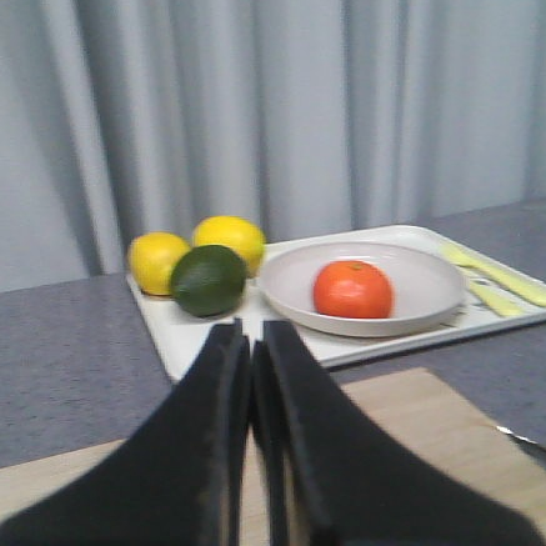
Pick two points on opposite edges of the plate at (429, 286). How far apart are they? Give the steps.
Actual span ≈ 19.2 cm
Edge pixels: (260, 289), (464, 289)
Span in pixels = 464 − 260 = 204 px
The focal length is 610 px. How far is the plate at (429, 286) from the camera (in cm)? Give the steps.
Depth = focal length × actual span ÷ span in pixels = 610 × 19.2 ÷ 204 = 57.4 cm
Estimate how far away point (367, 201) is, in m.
0.84
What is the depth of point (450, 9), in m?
0.80
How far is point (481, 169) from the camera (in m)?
0.90
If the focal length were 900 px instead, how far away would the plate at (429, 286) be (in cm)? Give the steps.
Depth = focal length × actual span ÷ span in pixels = 900 × 19.2 ÷ 204 = 84.7 cm
